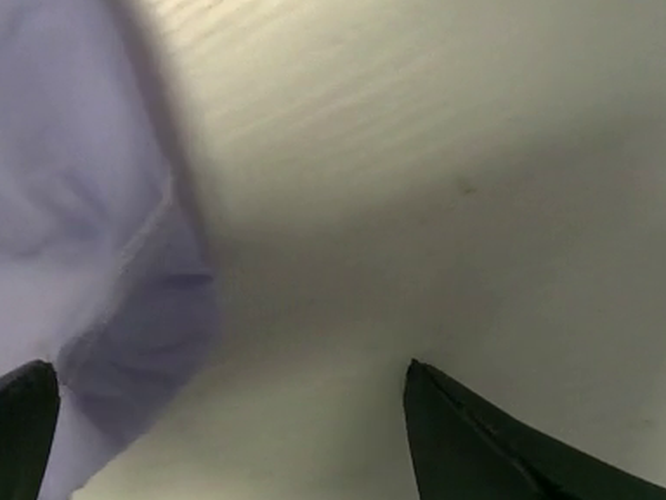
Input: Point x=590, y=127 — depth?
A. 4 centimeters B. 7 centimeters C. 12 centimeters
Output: C.
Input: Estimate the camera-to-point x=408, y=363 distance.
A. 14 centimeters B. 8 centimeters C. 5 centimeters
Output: A.
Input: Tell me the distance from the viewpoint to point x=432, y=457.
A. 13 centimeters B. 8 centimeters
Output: A.
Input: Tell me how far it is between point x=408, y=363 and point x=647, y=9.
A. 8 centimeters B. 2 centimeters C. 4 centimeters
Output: A.
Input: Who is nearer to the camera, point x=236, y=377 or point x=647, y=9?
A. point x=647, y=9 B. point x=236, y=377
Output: A.
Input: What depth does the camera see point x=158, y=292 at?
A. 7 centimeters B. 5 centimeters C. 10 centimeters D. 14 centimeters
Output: D.
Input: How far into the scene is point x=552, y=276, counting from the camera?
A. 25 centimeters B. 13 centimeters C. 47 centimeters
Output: B.
